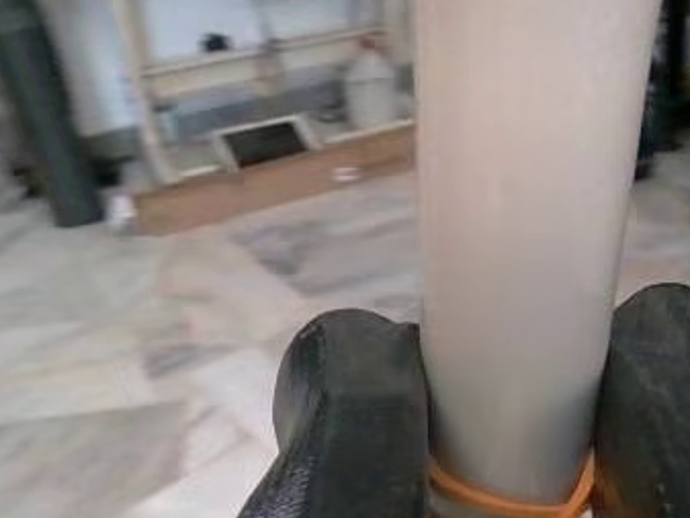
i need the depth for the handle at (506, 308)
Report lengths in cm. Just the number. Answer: 7.8
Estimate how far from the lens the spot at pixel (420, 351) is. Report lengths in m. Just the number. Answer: 0.089
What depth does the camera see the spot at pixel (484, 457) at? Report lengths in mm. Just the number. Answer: 87
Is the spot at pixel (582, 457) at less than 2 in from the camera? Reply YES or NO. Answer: NO
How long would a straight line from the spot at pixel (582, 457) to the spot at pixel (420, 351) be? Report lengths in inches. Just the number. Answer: 0.8
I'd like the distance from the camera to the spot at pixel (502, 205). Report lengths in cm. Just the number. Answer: 7.3
